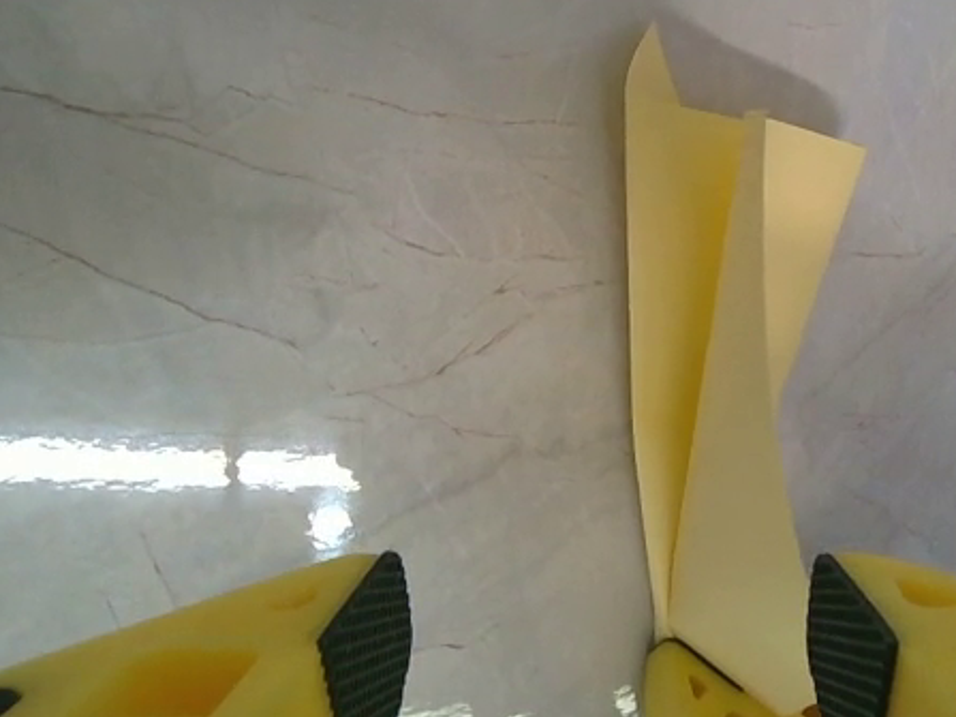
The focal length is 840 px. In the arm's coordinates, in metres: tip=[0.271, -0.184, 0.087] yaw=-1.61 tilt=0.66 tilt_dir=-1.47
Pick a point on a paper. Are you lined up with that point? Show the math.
Paper: at (736, 202)
Going straight down, the gripper lands at: (353, 365)
Gap right in the image ≈ 0.078 m
Gap up in the image ≈ 0.019 m
Image right, in the arm's axes = (cos(yaw), sin(yaw)) = (cos(-1.61), sin(-1.61)) = (-0.039, -0.999)
Image up, in the arm's axes = (-sin(yaw), cos(yaw)) = (0.999, -0.039)
Move = gap right × image right + gap up × image up = 0.078 × (-0.039, -0.999) + 0.019 × (0.999, -0.039) = (0.016, -0.079) m
New position = tip + move = (0.271, -0.184) + (0.016, -0.079) = (0.287, -0.263) m
Length of the move = √(0.016² + (-0.079)²) = 0.081 m
Lined up (within 0.02 m)? 0.081 ≥ 0.02, so no
